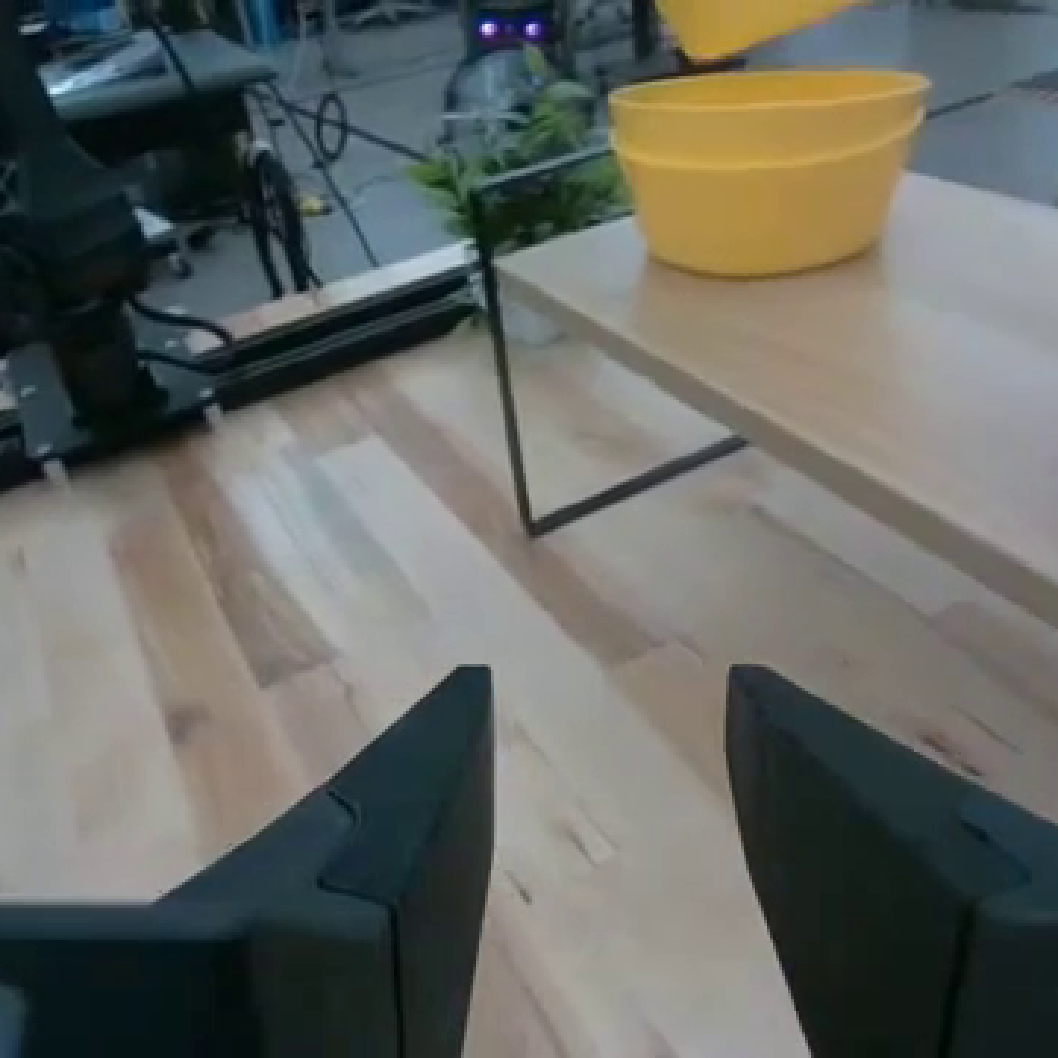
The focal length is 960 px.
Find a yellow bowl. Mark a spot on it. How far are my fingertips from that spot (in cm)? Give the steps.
Where the fingertips would meet: pixel (612, 699), depth ≈ 10.9 cm
Yellow bowl: pixel (739, 221), depth ≈ 35.4 cm
Forward = object depth − fingertip depth = 35.4 − 10.9 = 24.5 cm
Right of the fingertips ≈ 7.1 cm
Down from the fingertips ≈ -13.5 cm
Total distance = √(forward² + right² + down²) = √(24.5² + 7.1² + (-13.5)²) = 28.9 cm
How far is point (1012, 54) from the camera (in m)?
4.384
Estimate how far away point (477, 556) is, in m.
0.493
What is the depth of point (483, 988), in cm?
30.6
